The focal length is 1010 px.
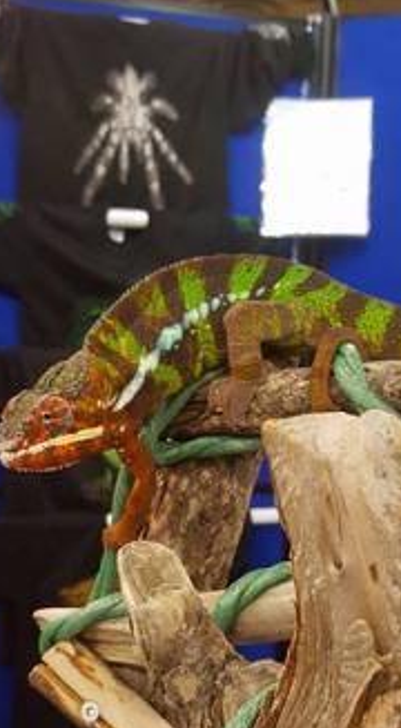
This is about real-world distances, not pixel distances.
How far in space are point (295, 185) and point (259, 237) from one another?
118 mm

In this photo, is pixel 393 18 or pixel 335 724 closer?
pixel 335 724

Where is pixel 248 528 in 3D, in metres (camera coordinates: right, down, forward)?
(0.10, 0.33, 1.99)

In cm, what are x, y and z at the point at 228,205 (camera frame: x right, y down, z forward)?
(5, -30, 199)

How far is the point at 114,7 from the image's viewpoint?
1.93 metres

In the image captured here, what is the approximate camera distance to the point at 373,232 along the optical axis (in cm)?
201

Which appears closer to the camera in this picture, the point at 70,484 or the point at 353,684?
the point at 353,684

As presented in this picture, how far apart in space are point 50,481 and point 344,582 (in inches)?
63.9

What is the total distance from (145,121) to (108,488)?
0.69 metres

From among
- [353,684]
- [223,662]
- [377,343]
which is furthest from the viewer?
[377,343]

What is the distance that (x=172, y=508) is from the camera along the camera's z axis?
26.4 inches

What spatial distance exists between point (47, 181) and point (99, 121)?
0.48ft

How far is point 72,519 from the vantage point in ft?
6.32

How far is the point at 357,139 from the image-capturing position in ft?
6.10

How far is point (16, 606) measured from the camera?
76.4 inches

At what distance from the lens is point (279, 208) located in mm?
1952

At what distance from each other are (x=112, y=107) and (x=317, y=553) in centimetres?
167

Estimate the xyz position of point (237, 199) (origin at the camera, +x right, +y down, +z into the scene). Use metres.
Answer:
(0.07, -0.32, 2.01)

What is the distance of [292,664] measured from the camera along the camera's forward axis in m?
0.37

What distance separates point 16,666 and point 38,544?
0.27m

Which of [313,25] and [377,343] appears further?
[313,25]

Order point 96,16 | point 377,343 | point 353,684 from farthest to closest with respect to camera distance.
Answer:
point 96,16 > point 377,343 > point 353,684

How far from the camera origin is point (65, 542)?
1.92m
